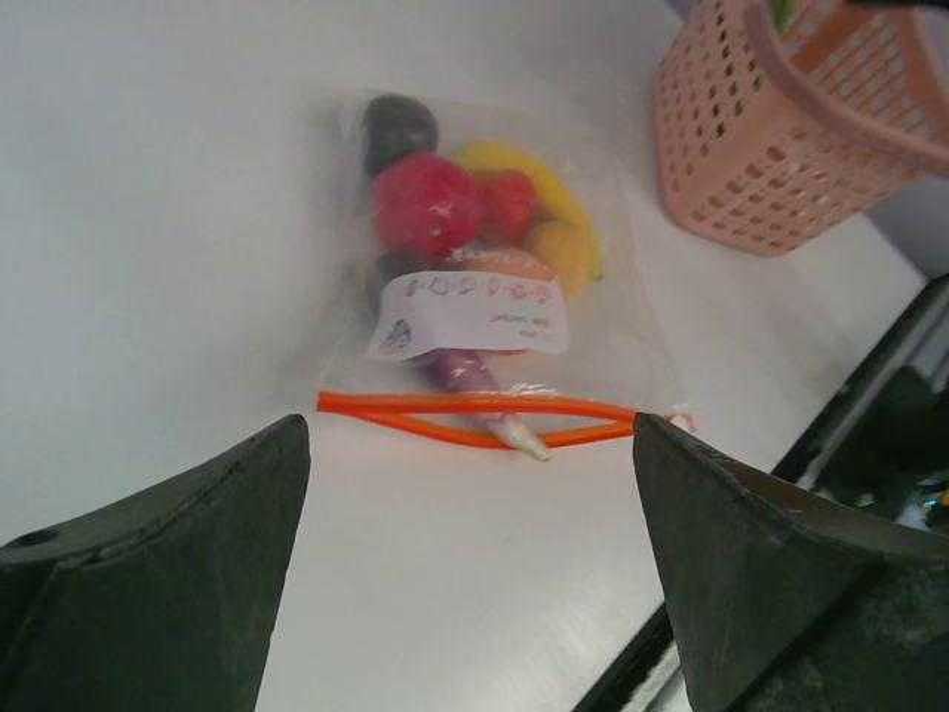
Which object, the label or the pink basket, has more distance to the camera? -> The pink basket.
How long is the label physically? No need to be exact. -> 0.12m.
